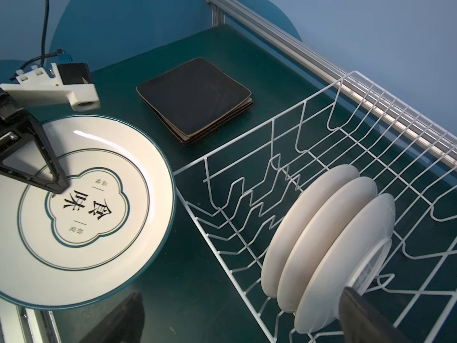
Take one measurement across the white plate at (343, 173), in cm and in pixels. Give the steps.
True size ≈ 16.5 cm
Edges: (261, 284), (343, 164)
Apparent size = √((343 - 261)² + (284 - 164)²) = 145 px
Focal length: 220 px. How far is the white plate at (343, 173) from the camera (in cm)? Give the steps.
Distance = focal length · true size / apparent size = 220 · 16.5 / 145 = 25.0 cm
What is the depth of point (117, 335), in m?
0.080
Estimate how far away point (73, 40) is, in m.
0.586
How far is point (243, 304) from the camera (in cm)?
33.7
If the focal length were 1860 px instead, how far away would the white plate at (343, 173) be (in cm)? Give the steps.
Distance = focal length · true size / apparent size = 1860 · 16.5 / 145 = 211.7 cm
